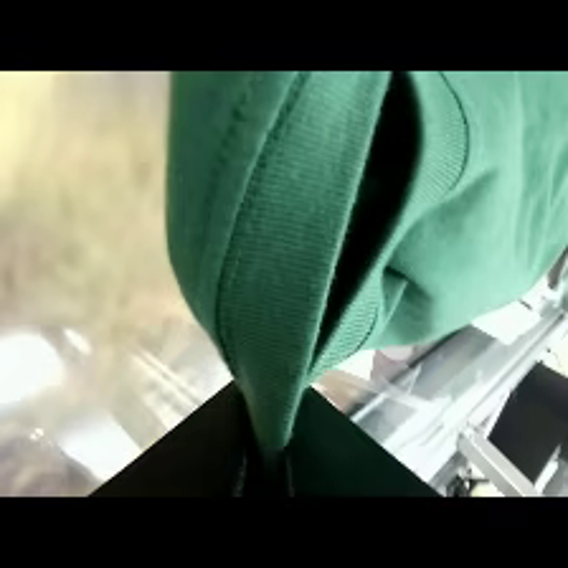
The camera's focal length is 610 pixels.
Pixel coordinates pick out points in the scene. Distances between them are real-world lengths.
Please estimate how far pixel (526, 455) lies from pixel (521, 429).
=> about 30 mm
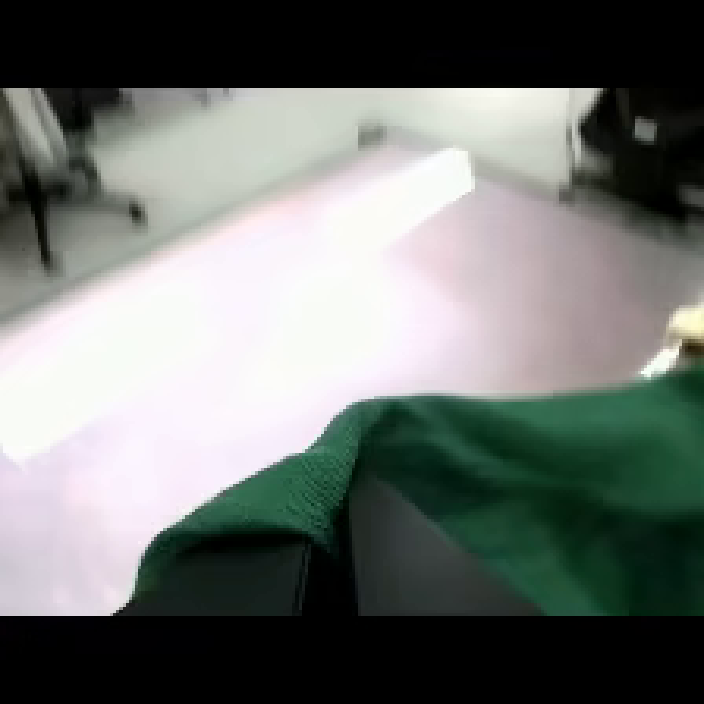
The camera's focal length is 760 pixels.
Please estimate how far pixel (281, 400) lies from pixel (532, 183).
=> about 578 mm
